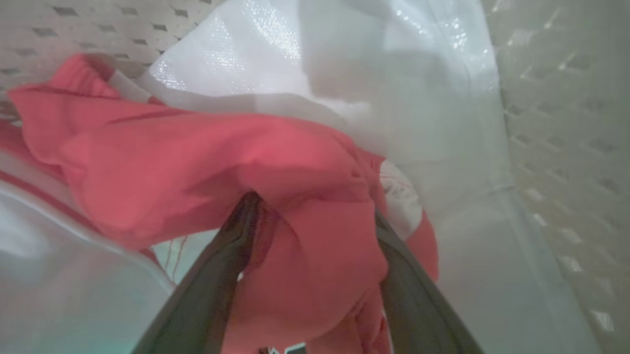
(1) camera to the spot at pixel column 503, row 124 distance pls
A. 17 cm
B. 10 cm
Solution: A
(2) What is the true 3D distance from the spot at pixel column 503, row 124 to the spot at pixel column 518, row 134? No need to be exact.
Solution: 1 cm
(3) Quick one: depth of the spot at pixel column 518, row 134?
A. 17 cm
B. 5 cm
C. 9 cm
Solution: A
